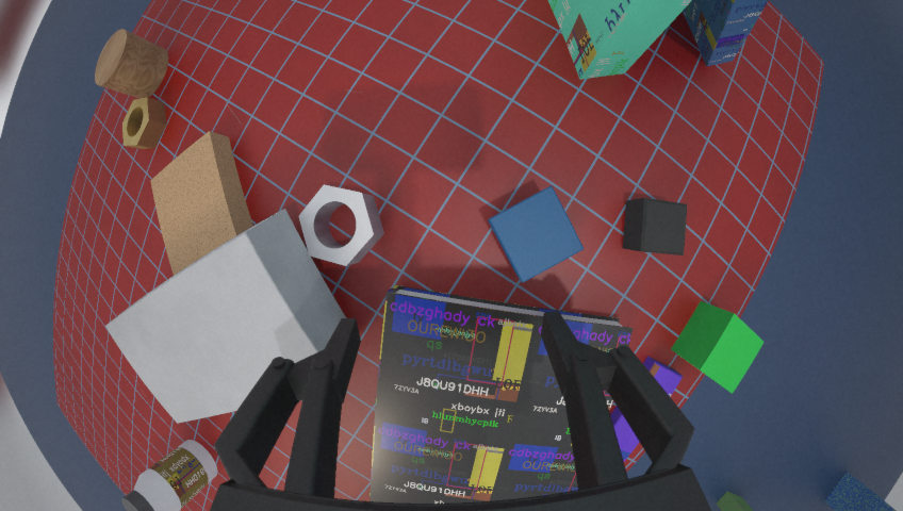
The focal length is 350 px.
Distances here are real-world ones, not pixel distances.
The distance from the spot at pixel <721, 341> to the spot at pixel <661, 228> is 2.8 inches.
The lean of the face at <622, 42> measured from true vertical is 0 degrees.
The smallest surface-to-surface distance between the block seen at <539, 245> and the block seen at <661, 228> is 1.3 inches.
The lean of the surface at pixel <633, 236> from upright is 0 degrees.
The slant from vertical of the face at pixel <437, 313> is 90 degrees.
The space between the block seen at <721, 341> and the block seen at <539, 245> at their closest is 3.8 inches.
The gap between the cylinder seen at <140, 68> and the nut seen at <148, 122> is 0.4 inches.
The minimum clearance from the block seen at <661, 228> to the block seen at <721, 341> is 1.7 inches.
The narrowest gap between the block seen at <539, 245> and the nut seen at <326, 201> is 2.3 inches.
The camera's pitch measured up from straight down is 7 degrees.
